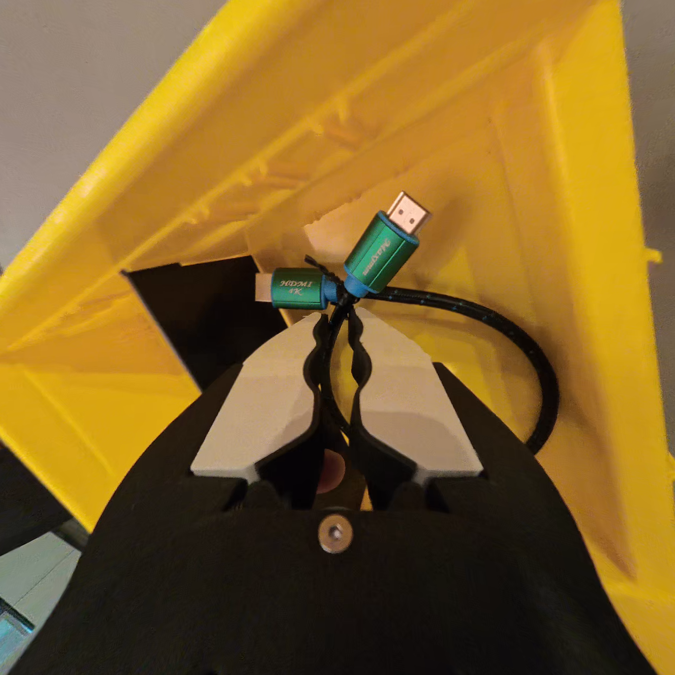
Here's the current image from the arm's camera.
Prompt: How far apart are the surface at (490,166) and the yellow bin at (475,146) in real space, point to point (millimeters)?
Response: Just about 10mm.

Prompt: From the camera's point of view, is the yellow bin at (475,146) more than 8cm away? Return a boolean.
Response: True

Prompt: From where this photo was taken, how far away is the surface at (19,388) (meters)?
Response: Depth: 0.167m.

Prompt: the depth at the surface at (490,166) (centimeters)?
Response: Around 11.3cm.

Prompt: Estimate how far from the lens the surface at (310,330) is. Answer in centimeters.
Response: 10.9cm or so.

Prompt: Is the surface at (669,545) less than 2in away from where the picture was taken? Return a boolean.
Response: False

